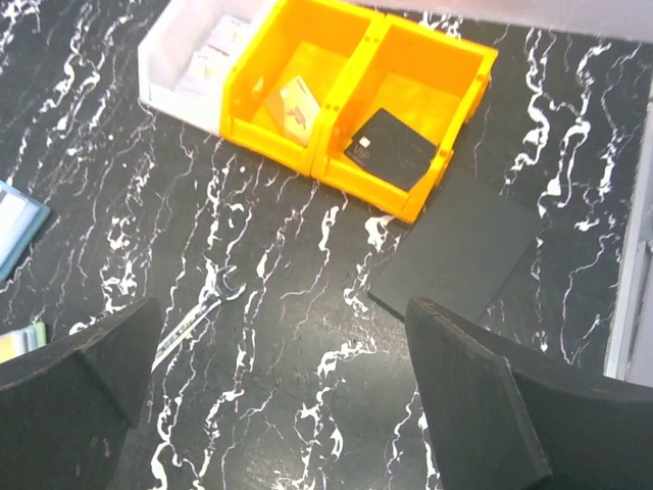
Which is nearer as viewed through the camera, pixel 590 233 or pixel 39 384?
pixel 39 384

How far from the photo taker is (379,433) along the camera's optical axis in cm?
42.9

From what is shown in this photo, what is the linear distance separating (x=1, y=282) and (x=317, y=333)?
39.6 cm

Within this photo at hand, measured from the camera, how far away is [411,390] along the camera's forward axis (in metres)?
0.437

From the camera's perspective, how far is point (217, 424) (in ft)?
1.452

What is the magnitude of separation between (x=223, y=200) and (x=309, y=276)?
13.7 cm

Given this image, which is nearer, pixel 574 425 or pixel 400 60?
pixel 574 425

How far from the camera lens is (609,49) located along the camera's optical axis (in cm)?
52.4

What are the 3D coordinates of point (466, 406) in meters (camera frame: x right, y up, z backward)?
(0.031, -0.037, -0.102)

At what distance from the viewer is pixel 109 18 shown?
0.609 m

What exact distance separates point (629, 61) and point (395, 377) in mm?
433

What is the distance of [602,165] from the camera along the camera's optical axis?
0.486 meters

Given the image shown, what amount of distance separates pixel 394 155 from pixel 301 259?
156 millimetres

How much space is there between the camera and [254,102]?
52.2 cm

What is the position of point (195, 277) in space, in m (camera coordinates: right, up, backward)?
(-0.149, -0.036, -0.489)

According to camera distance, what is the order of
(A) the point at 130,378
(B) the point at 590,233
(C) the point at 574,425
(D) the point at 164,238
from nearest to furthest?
(C) the point at 574,425
(A) the point at 130,378
(B) the point at 590,233
(D) the point at 164,238

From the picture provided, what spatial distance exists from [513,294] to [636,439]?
0.426 meters

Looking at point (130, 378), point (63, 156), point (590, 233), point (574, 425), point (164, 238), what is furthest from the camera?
point (63, 156)

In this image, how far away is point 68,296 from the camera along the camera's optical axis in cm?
49.5

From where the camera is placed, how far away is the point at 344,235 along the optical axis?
0.488 metres

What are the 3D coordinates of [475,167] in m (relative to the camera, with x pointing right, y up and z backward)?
(0.161, 0.084, -0.496)

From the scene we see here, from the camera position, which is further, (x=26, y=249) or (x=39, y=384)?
(x=26, y=249)

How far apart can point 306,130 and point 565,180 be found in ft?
0.929
